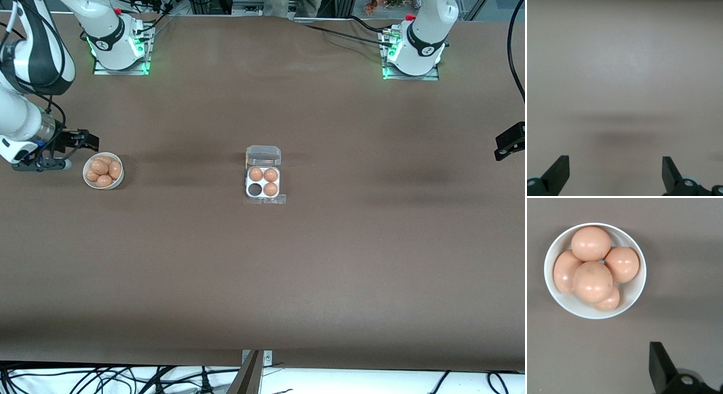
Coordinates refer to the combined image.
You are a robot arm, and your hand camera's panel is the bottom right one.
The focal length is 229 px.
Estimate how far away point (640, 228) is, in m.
0.29
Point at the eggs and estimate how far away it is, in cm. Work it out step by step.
Pixel: (592, 281)
Edges: (577, 268), (607, 297)
Span in the image = sqrt((607 - 577)**2 + (297 - 268)**2) = 42 px
Real span ~ 4.4 cm
Depth = focal length * real span / span in the image = 229 * 4.4 / 42 = 24.0 cm
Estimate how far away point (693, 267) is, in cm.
29.8
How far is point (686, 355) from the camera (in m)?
0.34
